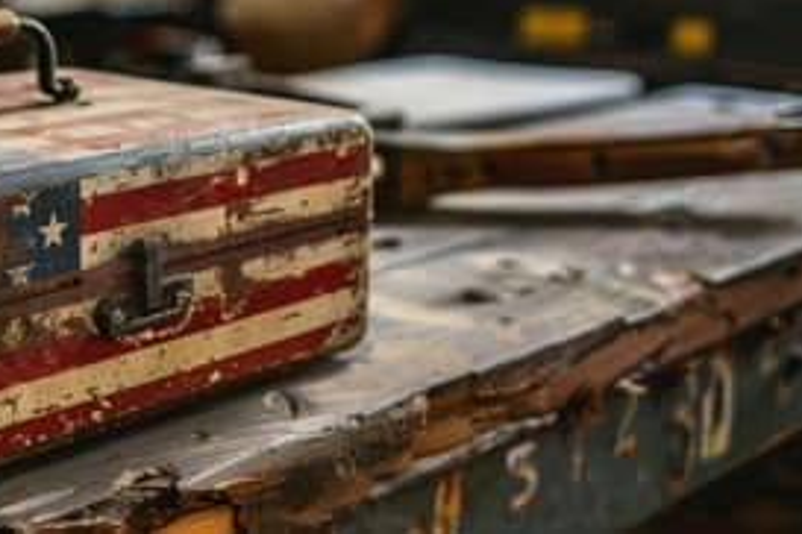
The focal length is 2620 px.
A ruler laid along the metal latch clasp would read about 0.06 m.
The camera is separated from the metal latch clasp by 1.32 m.
